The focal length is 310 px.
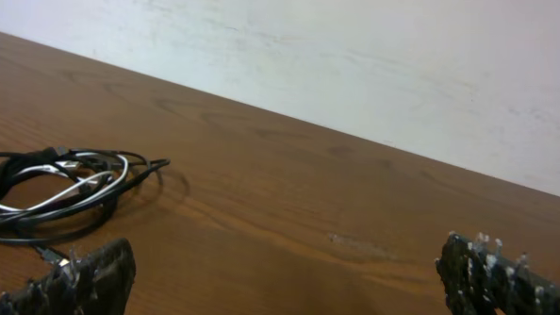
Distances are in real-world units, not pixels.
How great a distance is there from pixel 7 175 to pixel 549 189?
842 millimetres

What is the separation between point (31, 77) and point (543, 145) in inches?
36.44

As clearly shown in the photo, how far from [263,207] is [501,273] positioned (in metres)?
0.314

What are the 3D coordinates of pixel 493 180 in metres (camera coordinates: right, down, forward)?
(0.402, 0.044, 0.570)

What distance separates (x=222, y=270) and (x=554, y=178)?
0.638 metres

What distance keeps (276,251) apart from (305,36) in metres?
0.395

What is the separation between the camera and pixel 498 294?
70 millimetres

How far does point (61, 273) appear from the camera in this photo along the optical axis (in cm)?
7.0

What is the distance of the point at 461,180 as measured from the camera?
0.542 m

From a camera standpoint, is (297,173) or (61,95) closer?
(297,173)

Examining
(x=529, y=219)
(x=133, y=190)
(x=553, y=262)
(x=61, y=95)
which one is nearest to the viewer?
(x=133, y=190)

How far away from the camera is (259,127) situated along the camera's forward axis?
1.824 ft

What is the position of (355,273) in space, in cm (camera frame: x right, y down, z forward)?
(7.9, 12.0, 31.6)

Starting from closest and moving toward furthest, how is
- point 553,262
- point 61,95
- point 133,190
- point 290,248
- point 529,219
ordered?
point 290,248 → point 133,190 → point 553,262 → point 529,219 → point 61,95

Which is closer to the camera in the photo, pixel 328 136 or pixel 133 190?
pixel 133 190

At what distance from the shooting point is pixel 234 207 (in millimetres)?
365

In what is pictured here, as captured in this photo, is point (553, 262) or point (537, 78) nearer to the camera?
point (553, 262)

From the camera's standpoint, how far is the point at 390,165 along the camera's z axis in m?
0.537

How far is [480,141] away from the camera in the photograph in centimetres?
56.6

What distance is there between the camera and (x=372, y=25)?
518mm

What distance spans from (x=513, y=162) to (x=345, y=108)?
33.0 cm

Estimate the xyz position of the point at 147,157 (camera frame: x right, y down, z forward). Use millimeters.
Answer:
(-179, -1, 414)

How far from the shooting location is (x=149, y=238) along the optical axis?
0.990ft
